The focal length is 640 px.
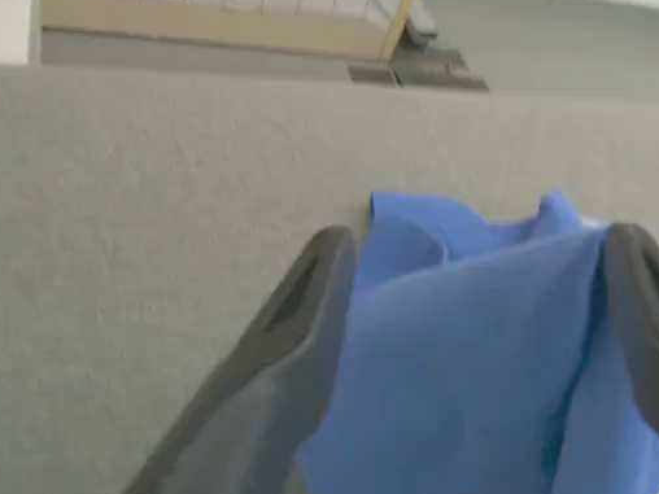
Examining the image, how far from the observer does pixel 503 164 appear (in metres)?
0.391

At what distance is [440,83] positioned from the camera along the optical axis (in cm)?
103.2

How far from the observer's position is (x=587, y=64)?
1279 millimetres

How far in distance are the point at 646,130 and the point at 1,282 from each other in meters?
0.442

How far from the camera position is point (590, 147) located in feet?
1.419

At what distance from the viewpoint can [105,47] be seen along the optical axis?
89.3 cm

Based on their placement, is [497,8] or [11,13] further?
[497,8]

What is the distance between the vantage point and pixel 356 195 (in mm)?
342

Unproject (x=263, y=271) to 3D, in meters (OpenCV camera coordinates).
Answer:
(-0.028, 0.010, 0.298)

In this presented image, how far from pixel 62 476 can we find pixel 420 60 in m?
0.935

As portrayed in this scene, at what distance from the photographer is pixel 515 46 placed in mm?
1220

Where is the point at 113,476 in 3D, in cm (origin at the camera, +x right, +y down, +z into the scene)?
(-7.0, 7.6, 23.5)

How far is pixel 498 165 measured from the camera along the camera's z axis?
39.0cm

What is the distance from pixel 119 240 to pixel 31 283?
3.7cm

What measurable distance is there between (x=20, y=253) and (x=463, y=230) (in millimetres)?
192

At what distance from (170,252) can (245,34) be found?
27.63 inches

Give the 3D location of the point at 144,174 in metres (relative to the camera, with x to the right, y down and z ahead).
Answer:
(-0.084, -0.035, 0.318)

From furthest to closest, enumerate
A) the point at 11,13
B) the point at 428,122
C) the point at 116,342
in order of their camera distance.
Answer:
the point at 11,13 → the point at 428,122 → the point at 116,342

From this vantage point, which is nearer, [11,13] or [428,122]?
[428,122]

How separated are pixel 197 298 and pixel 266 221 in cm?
5.4

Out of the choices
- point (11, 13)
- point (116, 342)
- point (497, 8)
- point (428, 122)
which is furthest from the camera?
point (497, 8)

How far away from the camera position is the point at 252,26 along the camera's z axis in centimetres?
91.4
